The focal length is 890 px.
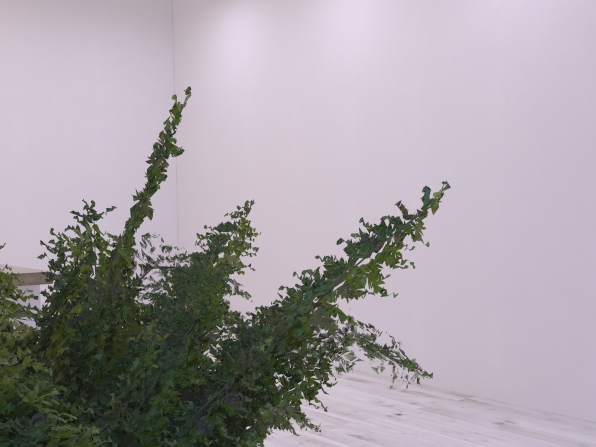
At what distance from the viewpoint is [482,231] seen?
187 inches

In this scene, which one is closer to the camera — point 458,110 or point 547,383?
point 547,383

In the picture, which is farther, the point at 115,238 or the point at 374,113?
the point at 374,113

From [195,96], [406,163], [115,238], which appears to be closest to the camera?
[115,238]

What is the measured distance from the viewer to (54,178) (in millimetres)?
6760

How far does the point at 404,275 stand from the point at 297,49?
1783 millimetres

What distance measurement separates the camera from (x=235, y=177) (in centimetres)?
668

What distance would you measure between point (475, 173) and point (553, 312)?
86 centimetres

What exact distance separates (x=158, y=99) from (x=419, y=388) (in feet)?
11.5

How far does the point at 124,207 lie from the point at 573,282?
12.9 ft

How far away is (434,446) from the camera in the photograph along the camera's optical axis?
3854 millimetres

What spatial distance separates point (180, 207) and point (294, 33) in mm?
1996

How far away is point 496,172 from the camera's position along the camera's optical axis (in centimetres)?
467

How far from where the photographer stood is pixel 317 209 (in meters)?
5.89

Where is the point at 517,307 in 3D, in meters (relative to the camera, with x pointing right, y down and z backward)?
(1.13, 0.43, -4.58)

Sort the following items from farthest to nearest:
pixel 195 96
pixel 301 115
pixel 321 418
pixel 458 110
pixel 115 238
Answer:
pixel 195 96 → pixel 301 115 → pixel 458 110 → pixel 321 418 → pixel 115 238

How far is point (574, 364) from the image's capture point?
14.1ft

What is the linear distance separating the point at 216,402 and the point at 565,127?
410 centimetres

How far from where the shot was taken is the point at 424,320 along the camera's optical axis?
5.12 m

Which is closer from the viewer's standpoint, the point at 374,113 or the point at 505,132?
the point at 505,132

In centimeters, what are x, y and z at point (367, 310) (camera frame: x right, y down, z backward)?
(43, 54, -552)

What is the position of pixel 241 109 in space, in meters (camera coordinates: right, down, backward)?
(-0.42, -0.84, -6.59)

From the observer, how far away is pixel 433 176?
504 centimetres
